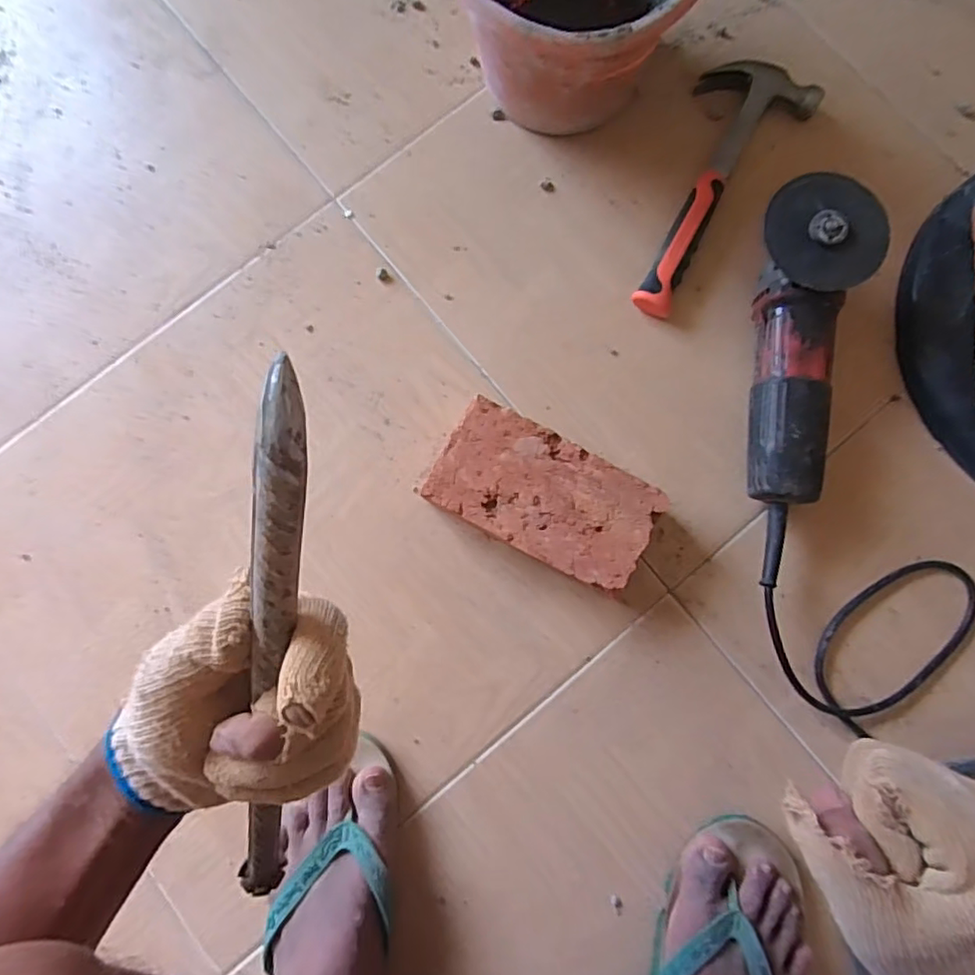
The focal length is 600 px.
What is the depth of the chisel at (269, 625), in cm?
25.1
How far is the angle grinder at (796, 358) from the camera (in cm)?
50.3
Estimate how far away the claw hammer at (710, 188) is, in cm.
56.1
